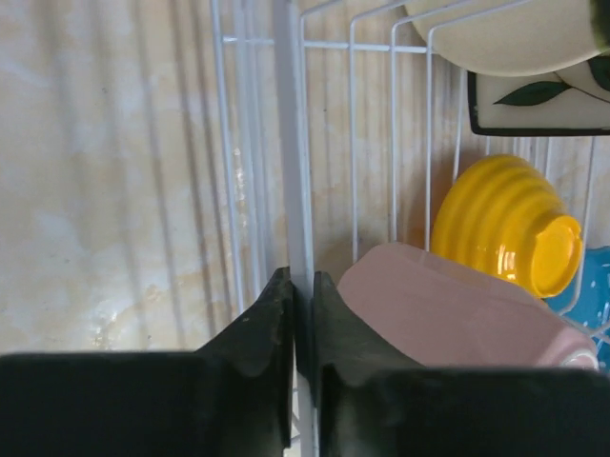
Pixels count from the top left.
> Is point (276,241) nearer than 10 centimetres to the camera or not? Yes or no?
no
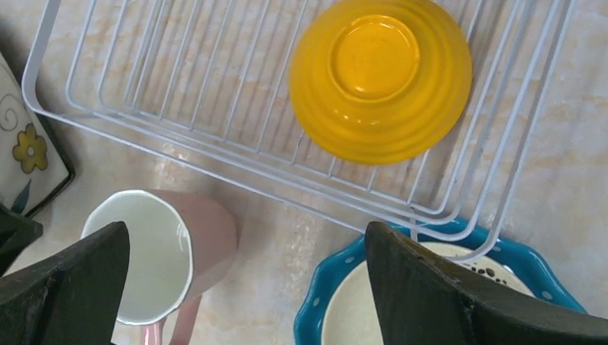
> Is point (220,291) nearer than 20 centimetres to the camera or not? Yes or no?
no
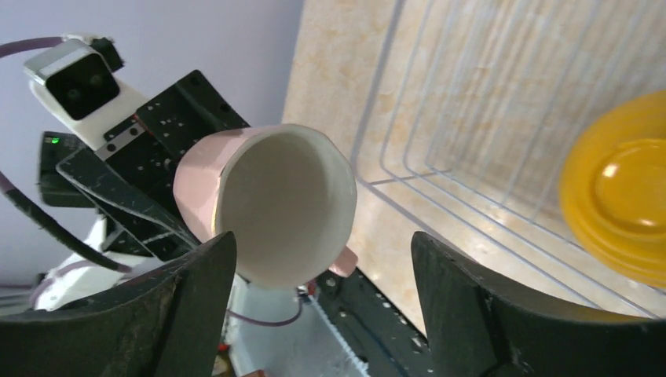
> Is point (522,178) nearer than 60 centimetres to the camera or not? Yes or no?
yes
